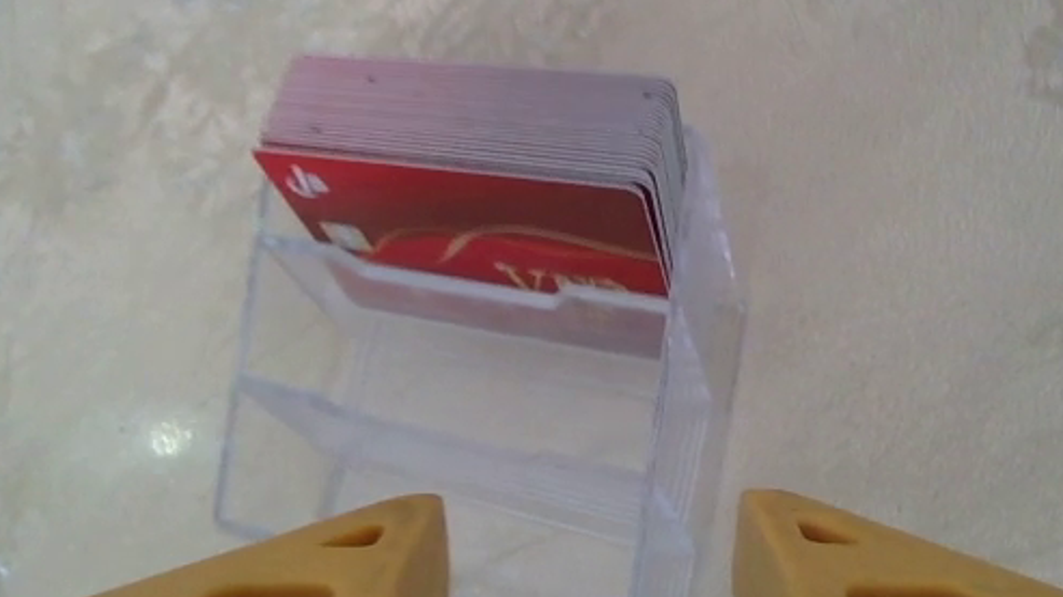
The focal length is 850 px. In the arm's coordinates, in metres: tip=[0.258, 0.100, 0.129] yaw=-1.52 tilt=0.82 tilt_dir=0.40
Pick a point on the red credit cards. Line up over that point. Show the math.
Red credit cards: pixel (468, 177)
Where the gripper would land: (768, 507)
Offset right in the picture ≈ -0.038 m
Offset up in the picture ≈ 0.060 m
Picture right, in the arm's axes = (cos(yaw), sin(yaw)) = (cos(-1.52), sin(-1.52)) = (0.051, -0.999)
Picture up, in the arm's axes = (-sin(yaw), cos(yaw)) = (0.999, 0.051)
Move = offset right · picture right + offset up · picture up = -0.038 · (0.051, -0.999) + 0.060 · (0.999, 0.051) = (0.058, 0.041) m
New position = tip + move = (0.258, 0.100) + (0.058, 0.041) = (0.316, 0.141) m
Distance to move = √(0.058² + 0.041²) = 0.071 m
Lined up to begin with (within 0.02 m)? 0.071 ≥ 0.02, so no
